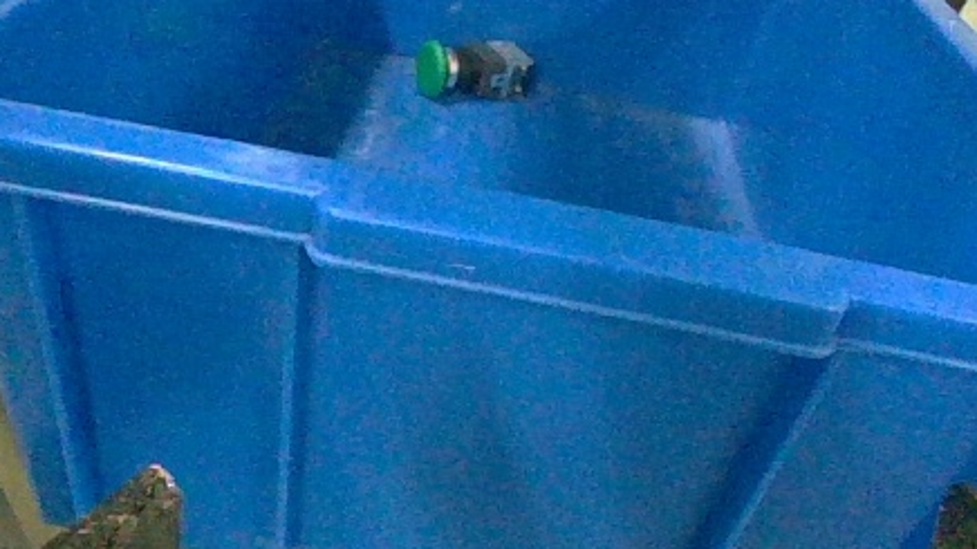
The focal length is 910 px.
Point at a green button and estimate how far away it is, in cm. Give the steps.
Position in the image: (476, 68)
Endpoints: (415, 70), (532, 70)
Span in the image = 532 - 415 = 117 px
Real span: about 8.1 cm
Distance from the camera = focal length * real span / span in the image = 910 * 8.1 / 117 = 63.0 cm
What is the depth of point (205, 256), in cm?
21.2
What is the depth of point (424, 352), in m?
0.222
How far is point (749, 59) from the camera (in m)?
0.609
